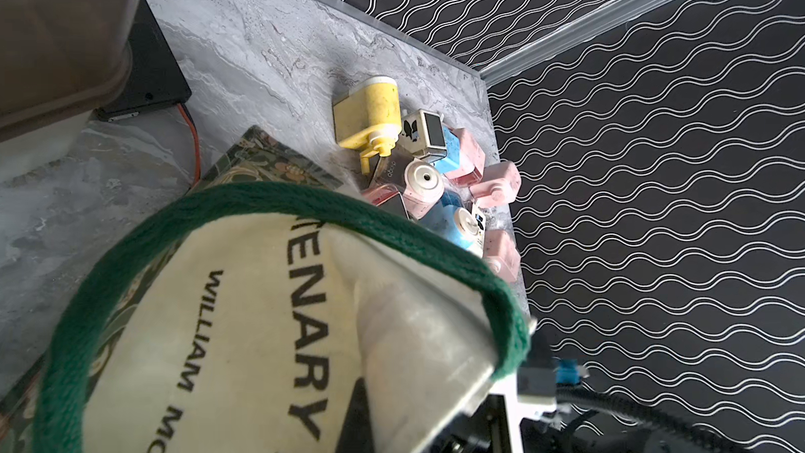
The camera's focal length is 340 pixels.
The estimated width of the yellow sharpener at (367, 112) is 8.9 cm.
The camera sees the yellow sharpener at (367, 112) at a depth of 40.0 cm.
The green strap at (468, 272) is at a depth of 8.6 cm.
